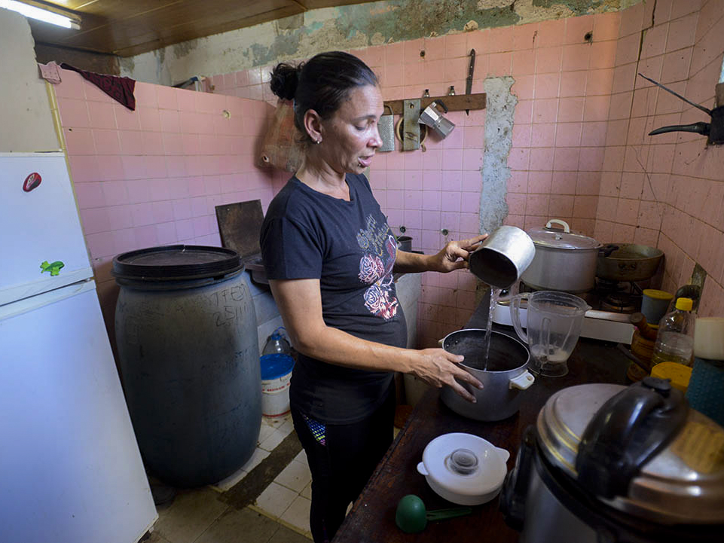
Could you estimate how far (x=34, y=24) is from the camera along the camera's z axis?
2625 mm

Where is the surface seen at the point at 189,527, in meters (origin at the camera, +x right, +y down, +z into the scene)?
(-0.73, 1.09, 1.65)

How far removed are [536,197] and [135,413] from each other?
235 centimetres

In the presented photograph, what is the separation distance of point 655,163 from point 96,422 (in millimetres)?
2433

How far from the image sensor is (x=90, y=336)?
51.5 inches

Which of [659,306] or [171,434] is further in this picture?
[171,434]

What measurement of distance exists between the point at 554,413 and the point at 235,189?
2.61 m

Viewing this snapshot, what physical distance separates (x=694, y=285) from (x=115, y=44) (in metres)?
3.94

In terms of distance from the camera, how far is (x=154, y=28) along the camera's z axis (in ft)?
8.94

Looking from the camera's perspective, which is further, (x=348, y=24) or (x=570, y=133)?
(x=348, y=24)

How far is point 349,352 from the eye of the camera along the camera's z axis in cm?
83

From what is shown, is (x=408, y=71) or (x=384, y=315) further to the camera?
(x=408, y=71)

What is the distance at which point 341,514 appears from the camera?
1110 millimetres

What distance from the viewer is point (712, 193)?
0.95 metres

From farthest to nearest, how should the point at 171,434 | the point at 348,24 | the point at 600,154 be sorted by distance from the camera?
the point at 348,24
the point at 600,154
the point at 171,434

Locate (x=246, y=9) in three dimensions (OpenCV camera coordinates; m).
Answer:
(-0.72, -1.66, 2.43)

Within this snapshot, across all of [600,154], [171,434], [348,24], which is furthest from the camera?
[348,24]

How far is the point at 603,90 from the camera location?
6.33 ft

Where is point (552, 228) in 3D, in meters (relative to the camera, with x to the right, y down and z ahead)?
(0.90, -0.20, 1.74)

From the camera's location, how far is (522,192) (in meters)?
2.24

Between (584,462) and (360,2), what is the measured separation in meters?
2.71

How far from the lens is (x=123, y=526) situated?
1.47m

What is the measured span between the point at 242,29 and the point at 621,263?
9.42ft
